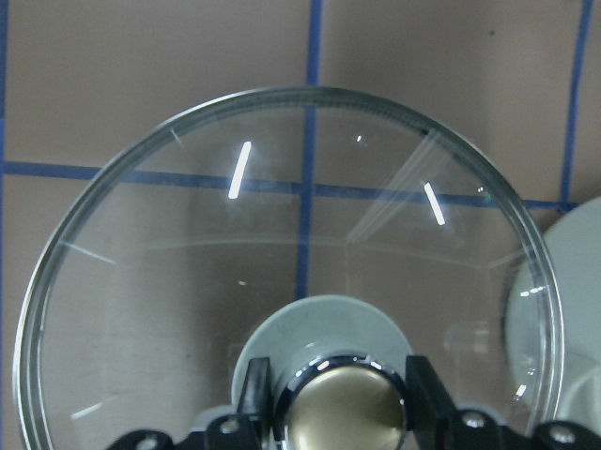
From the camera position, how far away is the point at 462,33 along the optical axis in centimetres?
37.9

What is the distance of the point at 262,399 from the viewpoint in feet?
0.435

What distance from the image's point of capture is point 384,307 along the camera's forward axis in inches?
14.94

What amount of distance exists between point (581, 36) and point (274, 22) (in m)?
0.285

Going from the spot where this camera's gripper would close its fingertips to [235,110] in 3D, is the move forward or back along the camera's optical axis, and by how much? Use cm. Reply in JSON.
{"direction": "forward", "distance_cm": 4.5}

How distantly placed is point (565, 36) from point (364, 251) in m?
0.273

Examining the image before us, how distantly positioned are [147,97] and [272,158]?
11.0 centimetres

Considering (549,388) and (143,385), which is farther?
(143,385)

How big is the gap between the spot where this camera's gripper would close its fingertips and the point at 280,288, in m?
0.212

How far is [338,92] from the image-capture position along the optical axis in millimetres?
209

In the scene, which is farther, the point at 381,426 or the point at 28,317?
the point at 28,317

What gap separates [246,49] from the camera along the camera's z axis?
0.351m

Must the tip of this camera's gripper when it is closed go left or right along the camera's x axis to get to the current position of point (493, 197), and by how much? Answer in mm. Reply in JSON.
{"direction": "right", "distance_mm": 84}

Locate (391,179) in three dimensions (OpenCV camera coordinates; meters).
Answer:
(0.070, -0.036, 0.352)

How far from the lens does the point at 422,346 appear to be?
37.4 cm

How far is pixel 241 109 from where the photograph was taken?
0.206m

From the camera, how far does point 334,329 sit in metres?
0.169

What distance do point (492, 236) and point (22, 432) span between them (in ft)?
1.120

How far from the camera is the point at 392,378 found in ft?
0.469

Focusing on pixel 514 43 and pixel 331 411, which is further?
pixel 514 43

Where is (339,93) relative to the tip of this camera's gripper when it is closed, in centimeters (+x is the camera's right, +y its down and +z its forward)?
(0.5, -12.2, 4.9)

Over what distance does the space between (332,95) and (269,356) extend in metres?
0.124

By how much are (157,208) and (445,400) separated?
26.9 centimetres

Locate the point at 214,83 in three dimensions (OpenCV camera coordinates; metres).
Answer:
(-0.072, -0.113, 0.349)

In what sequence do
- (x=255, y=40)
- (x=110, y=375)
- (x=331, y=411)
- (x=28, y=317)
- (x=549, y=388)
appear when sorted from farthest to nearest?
(x=255, y=40), (x=110, y=375), (x=549, y=388), (x=28, y=317), (x=331, y=411)

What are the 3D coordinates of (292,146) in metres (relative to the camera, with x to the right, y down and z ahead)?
(-0.010, -0.061, 0.343)

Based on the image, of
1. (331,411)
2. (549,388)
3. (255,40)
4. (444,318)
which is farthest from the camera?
(444,318)
